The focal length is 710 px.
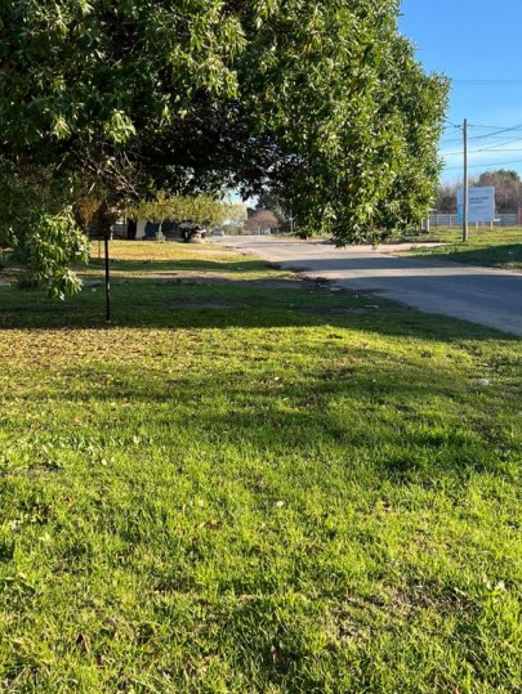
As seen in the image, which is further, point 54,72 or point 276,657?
point 54,72

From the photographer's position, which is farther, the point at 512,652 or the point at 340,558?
the point at 340,558

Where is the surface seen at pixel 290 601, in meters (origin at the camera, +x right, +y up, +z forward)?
(0.12, -1.04, 3.08)

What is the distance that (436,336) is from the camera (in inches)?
422

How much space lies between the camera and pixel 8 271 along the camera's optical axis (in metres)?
20.5

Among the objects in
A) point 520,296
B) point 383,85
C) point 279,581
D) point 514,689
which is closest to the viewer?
point 514,689

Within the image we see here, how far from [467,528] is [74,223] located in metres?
5.70

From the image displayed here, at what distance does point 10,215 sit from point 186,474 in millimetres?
4122

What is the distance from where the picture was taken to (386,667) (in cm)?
270

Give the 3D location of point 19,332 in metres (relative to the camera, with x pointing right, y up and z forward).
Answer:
(-3.55, 0.23, 10.57)

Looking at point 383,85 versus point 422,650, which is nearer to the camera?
point 422,650

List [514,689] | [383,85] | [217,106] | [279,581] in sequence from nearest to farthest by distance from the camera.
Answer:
[514,689]
[279,581]
[217,106]
[383,85]

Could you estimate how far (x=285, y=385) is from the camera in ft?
23.0

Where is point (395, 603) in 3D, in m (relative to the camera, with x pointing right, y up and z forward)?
(0.56, -1.06, 3.11)

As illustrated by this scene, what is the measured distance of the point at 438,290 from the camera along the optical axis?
1899cm

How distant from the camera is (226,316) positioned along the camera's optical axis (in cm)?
1243

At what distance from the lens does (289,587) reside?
3.20 metres

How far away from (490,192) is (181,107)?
186 feet

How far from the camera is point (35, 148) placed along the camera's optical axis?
7433 mm

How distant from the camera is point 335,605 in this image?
3078 millimetres

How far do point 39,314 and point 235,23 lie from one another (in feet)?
23.1

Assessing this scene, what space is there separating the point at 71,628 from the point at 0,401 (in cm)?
388

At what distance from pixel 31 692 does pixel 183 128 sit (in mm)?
8214
